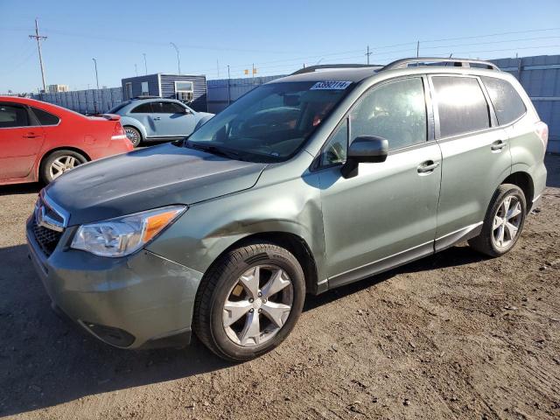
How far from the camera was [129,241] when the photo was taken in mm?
2477

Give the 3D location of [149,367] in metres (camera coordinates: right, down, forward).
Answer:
(-0.84, 1.01, 2.95)

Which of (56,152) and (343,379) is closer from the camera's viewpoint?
(343,379)

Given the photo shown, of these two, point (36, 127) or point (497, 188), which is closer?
point (497, 188)

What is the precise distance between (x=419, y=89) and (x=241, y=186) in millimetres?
1904

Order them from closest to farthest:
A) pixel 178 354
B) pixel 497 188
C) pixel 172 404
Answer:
pixel 172 404
pixel 178 354
pixel 497 188

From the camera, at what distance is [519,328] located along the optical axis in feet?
11.1

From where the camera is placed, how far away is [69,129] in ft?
24.5

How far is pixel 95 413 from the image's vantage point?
2547 millimetres

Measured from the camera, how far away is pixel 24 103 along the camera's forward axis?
23.9 feet

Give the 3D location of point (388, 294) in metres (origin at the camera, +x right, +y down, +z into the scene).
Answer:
(0.92, 0.72, 3.91)

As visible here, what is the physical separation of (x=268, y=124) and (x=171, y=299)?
1.72m

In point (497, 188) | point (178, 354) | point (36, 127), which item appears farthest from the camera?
point (36, 127)

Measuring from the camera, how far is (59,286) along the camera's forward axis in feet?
8.46

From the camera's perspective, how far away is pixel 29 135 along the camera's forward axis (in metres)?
7.16

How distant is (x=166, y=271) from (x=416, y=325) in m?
1.94

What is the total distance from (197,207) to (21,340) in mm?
1733

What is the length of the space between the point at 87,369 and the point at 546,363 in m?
2.93

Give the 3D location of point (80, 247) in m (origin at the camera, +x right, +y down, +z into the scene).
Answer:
(-1.10, 0.21, 2.54)

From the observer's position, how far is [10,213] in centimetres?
638

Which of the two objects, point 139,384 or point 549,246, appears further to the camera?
point 549,246

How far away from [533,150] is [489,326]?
2.17 meters

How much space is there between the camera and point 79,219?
260 centimetres
